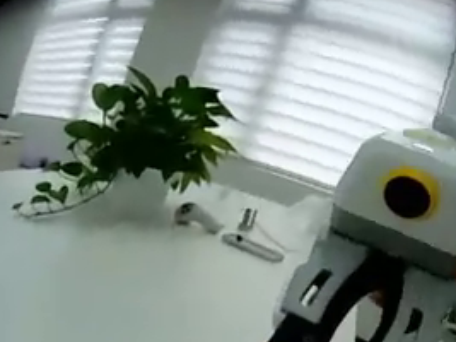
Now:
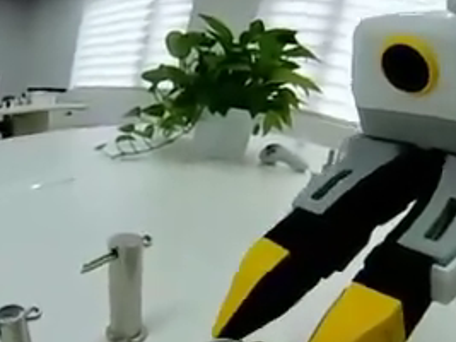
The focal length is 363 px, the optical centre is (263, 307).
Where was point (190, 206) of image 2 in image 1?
[90, 287]
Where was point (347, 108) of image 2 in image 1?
[276, 154]
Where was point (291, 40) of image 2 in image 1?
[212, 99]
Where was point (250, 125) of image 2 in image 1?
[166, 183]
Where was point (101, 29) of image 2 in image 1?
[49, 55]
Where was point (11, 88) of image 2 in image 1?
out of view
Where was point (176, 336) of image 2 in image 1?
out of view
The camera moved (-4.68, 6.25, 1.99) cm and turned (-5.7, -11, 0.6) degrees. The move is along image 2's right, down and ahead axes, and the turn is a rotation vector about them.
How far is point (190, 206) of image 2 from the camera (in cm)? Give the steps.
In image 1: (90, 287)
Lens distortion: too large to triangulate
Depth by eye: about 45.7 cm
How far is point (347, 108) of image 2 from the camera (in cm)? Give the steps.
In image 1: (276, 154)
Lens distortion: too large to triangulate
Depth by eye: about 210.6 cm
